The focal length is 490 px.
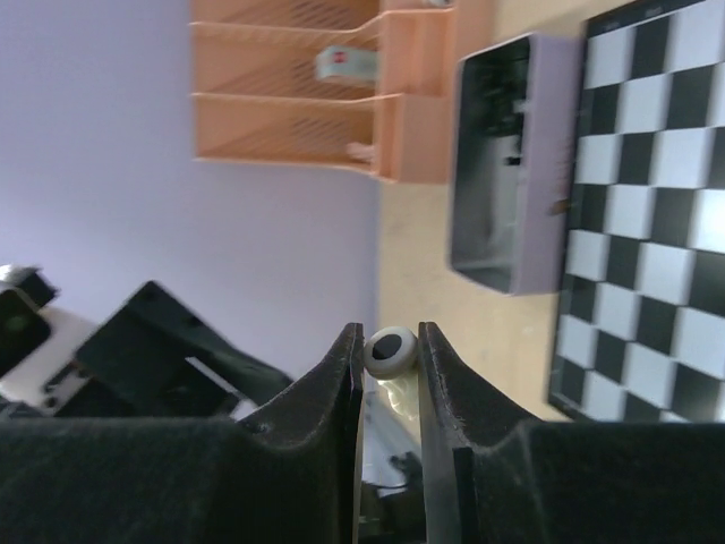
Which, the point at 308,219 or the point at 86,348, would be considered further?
the point at 308,219

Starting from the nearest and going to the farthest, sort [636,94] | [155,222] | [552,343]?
[636,94] < [552,343] < [155,222]

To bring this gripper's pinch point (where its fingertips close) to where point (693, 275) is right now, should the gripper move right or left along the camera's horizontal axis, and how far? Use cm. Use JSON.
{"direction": "right", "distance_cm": 17.1}

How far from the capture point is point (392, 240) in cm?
74.3

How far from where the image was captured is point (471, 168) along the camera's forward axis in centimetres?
45.3

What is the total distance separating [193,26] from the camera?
0.662 metres

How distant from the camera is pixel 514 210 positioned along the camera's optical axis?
0.433 m

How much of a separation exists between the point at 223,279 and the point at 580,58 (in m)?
0.600

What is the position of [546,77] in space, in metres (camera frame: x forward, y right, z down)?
(0.331, 0.127, -0.134)

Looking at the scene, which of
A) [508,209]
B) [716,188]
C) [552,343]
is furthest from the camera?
[508,209]

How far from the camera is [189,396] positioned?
0.999 feet

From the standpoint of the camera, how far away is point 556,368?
0.366 metres

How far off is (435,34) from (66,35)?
510 millimetres

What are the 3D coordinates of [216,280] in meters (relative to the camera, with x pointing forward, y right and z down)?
(0.778, -0.223, 0.013)

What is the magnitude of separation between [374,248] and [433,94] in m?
0.375

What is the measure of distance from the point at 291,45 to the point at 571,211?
48.0cm

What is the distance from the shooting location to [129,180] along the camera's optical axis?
0.724m

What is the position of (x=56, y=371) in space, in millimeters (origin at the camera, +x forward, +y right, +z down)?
(289, -173, 56)

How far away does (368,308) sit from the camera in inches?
33.43

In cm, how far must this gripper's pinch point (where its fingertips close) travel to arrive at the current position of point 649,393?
21.9

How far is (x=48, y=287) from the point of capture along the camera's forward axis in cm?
29.4

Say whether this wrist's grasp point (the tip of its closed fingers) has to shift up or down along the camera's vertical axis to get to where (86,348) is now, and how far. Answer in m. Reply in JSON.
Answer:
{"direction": "down", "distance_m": 0.026}

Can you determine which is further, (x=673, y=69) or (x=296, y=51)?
(x=296, y=51)

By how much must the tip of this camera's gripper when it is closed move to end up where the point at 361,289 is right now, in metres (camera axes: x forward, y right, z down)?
(0.691, -0.009, 0.012)

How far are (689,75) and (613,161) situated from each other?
2.57 inches

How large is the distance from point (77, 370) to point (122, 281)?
48.8 cm

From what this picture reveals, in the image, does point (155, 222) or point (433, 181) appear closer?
point (433, 181)
